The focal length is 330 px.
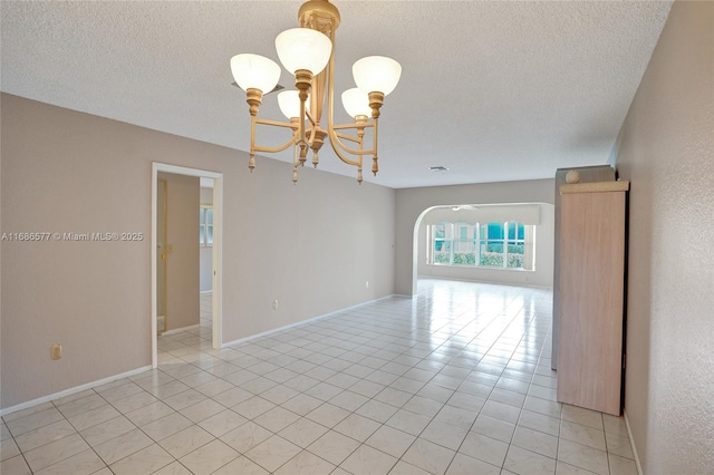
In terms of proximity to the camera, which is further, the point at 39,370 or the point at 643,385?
the point at 39,370

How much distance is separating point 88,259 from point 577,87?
4185 mm

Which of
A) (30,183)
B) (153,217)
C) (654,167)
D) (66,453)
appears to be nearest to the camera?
(654,167)

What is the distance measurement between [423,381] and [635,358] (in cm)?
170

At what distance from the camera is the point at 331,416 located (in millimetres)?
2621

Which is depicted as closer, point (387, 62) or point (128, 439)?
point (387, 62)

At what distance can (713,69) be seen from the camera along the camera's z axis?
1.03 m

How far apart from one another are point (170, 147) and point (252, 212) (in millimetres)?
1234

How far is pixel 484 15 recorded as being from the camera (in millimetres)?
1528

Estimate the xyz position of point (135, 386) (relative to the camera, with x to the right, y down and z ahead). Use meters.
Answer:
(-2.06, 1.39, 3.10)

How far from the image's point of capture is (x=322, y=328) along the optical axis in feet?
16.6

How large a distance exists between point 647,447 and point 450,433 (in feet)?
3.67

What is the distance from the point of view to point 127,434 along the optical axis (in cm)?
236

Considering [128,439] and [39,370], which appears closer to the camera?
[128,439]

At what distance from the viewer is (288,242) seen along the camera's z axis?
16.3 feet

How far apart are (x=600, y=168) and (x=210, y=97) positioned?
3.68m

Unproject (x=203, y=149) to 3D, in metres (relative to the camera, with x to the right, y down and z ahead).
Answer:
(-1.78, -1.02, 3.87)

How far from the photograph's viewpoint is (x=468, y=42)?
1757 mm

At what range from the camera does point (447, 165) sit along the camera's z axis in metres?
4.87

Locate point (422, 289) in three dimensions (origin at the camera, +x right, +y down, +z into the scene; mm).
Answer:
(1743, 1386, 8891)

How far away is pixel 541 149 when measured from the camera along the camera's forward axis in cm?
395

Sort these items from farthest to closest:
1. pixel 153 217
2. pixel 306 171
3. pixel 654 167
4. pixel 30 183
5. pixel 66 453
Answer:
pixel 306 171
pixel 153 217
pixel 30 183
pixel 66 453
pixel 654 167

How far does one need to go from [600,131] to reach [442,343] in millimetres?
2957
